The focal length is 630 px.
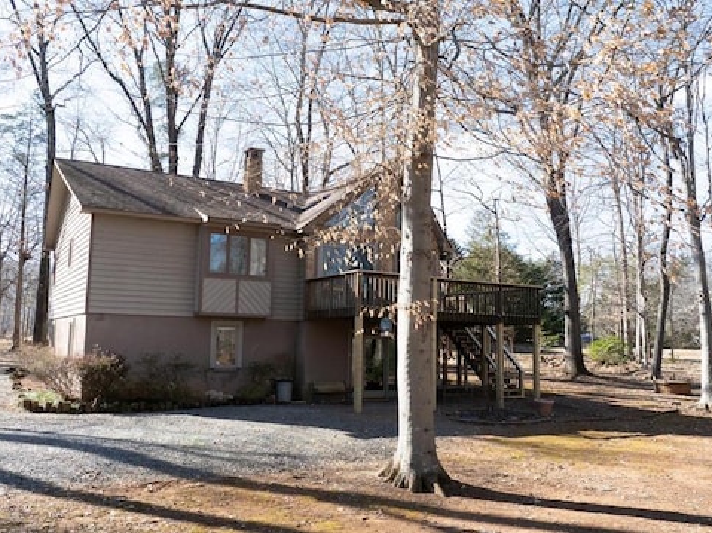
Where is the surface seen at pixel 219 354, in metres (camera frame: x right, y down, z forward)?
(-3.57, 2.29, 16.44)

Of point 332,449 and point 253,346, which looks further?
point 253,346

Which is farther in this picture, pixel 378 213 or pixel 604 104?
pixel 378 213

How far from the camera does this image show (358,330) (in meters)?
13.9

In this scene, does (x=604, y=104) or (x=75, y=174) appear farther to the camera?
(x=75, y=174)

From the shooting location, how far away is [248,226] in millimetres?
16457

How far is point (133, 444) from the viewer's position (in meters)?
9.76

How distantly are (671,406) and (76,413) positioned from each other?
48.3ft

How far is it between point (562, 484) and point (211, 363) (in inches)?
395

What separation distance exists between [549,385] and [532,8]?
13.2 m

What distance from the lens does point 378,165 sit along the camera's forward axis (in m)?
8.80

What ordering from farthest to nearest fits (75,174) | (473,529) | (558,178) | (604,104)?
1. (75,174)
2. (558,178)
3. (604,104)
4. (473,529)

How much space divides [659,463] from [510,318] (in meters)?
7.49

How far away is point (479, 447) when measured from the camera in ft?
36.5

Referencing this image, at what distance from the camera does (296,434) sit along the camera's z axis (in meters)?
11.5

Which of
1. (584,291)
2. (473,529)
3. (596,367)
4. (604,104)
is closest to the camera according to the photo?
(473,529)

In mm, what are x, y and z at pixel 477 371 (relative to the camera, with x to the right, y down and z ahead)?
(3654, 3169, 19087)

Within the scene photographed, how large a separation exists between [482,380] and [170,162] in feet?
54.7

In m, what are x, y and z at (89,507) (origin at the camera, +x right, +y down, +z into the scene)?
(-2.81, 2.54, 6.61)

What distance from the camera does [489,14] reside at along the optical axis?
7487 millimetres

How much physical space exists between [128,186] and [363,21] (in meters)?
10.9

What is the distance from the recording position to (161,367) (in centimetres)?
1509

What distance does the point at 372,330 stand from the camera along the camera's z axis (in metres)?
17.5
